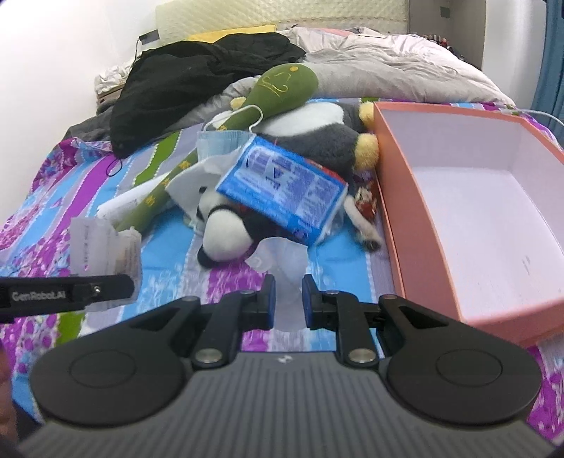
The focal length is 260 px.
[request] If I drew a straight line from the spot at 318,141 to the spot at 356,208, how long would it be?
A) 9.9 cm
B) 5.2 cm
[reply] A
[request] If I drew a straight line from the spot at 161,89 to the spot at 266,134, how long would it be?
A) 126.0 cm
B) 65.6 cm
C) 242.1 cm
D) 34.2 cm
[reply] D
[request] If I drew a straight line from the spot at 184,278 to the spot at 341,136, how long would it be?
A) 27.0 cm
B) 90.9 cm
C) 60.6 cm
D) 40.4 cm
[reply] A
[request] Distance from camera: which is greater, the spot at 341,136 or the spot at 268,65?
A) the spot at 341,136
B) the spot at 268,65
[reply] B
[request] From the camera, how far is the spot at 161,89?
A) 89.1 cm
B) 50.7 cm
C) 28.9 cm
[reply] B
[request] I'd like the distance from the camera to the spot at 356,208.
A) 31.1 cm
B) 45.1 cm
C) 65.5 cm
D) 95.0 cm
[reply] A
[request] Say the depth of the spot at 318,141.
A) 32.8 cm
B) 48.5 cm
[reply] A
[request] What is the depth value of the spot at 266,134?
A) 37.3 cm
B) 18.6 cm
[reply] A
